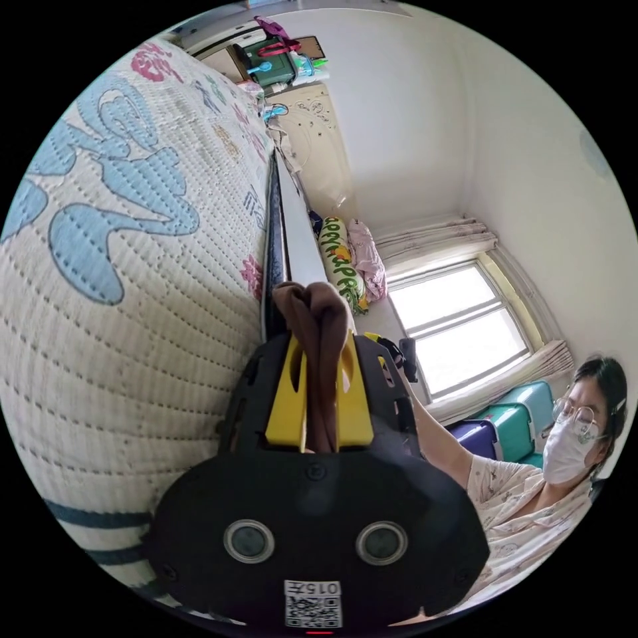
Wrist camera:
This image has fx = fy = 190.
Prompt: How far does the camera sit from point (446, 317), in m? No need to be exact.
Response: 1.80 metres.

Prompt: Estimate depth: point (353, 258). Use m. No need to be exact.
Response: 1.53 metres.

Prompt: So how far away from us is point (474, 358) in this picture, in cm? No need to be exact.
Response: 154 centimetres.

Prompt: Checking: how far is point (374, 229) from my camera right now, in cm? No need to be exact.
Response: 220 centimetres.

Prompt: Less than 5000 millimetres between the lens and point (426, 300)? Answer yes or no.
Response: Yes.

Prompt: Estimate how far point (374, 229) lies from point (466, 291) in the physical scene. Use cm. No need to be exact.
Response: 139 centimetres.

